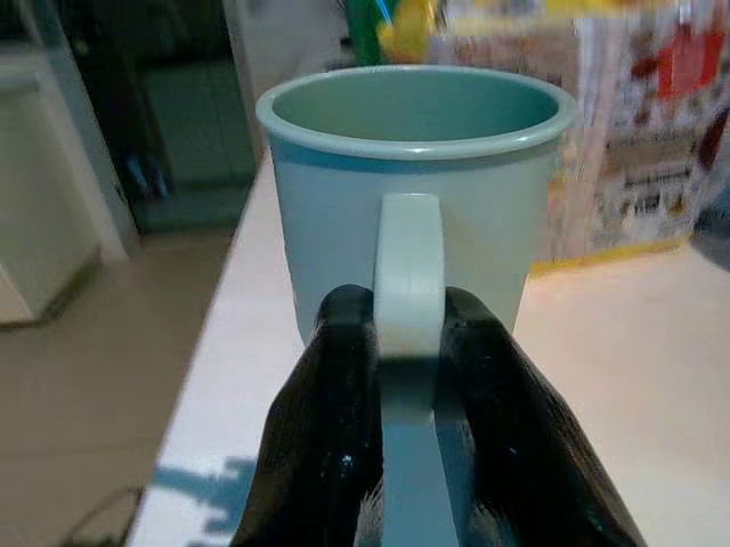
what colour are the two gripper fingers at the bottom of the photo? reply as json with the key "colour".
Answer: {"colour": "black"}
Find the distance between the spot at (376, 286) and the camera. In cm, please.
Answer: 7.9 cm
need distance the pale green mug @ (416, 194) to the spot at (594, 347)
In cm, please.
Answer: 12.4 cm
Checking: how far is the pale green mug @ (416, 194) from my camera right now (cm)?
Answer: 9.9 cm
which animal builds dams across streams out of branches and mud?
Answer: a beaver
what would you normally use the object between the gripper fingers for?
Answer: it's normally used for drinking things like coffee or tea.
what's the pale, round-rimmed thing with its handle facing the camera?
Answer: it's a mug.
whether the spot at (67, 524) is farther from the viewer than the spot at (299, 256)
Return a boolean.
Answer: true
